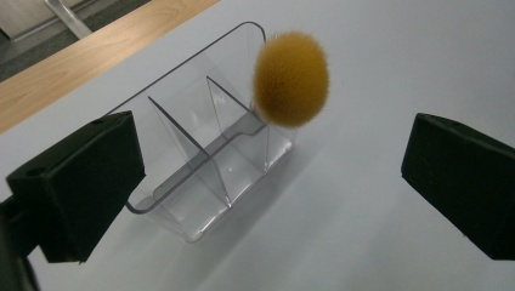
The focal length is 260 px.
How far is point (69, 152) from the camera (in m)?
0.06
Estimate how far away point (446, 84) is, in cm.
27.7
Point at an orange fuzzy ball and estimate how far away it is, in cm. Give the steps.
Position in the image: (292, 79)
Opposite edges: (253, 80), (328, 80)
Apparent size = 328 - 253 = 75 px
Actual size: about 2.6 cm
Distance from the camera = focal length * actual size / apparent size = 260 * 2.6 / 75 = 9.0 cm
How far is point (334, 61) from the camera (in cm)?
29.5
